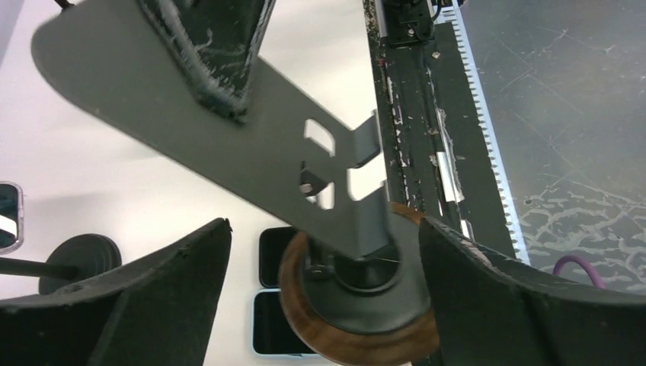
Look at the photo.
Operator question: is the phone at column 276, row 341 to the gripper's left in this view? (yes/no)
yes
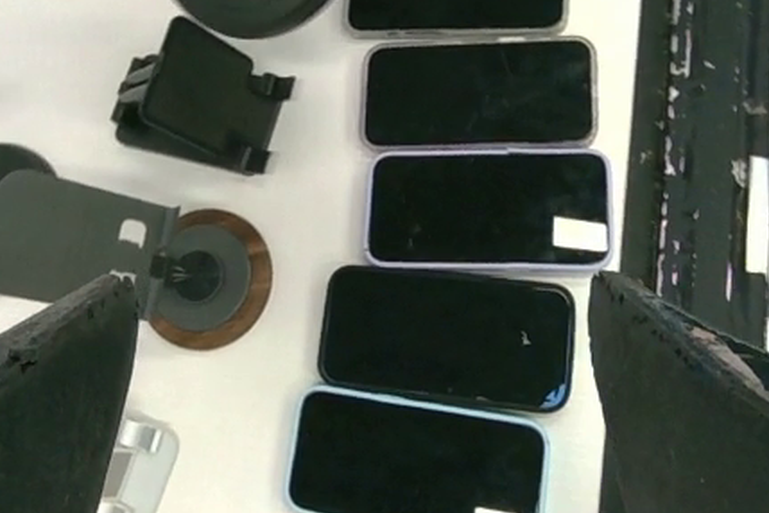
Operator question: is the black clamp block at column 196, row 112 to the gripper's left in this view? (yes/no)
yes
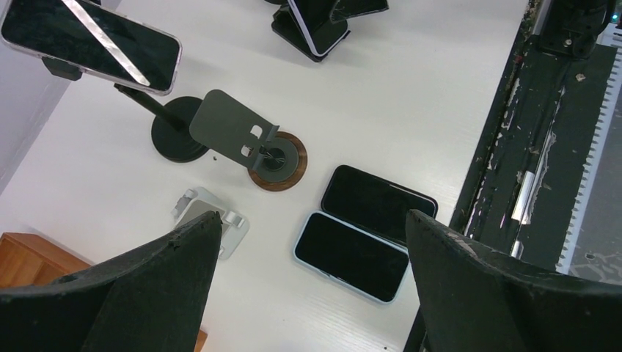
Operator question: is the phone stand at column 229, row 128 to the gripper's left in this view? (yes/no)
yes
